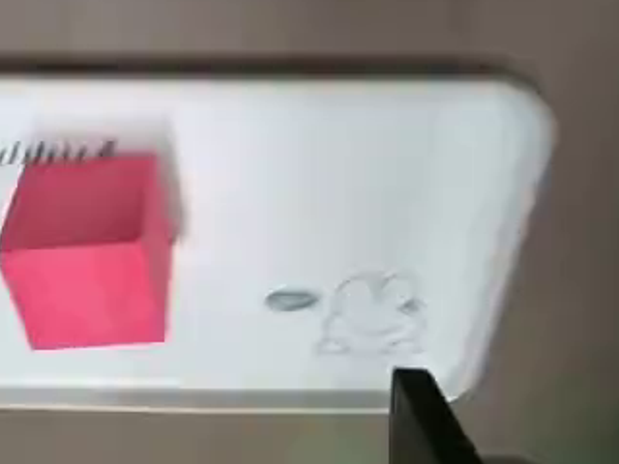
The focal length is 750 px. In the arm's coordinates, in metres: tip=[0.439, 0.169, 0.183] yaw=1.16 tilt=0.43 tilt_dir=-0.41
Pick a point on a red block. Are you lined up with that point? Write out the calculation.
Red block: pixel (84, 250)
Where the gripper would land: (199, 25)
Offset right in the picture ≈ -0.046 m
Offset up in the picture ≈ -0.071 m
Picture right, in the arm's axes = (cos(yaw), sin(yaw)) = (cos(1.16), sin(1.16)) = (0.399, 0.917)
Picture up, in the arm's axes = (-sin(yaw), cos(yaw)) = (-0.917, 0.399)
Move = offset right * picture right + offset up * picture up = -0.046 * (0.399, 0.917) + (-0.071) * (-0.917, 0.399) = (0.047, -0.071) m
Goal = tip + move = (0.439, 0.169) + (0.047, -0.071) = (0.486, 0.098) m
Length of the move = sqrt(0.047^2 + (-0.071)^2) = 0.085 m
Lined up (within 0.02 m)? 0.085 >= 0.02, so no
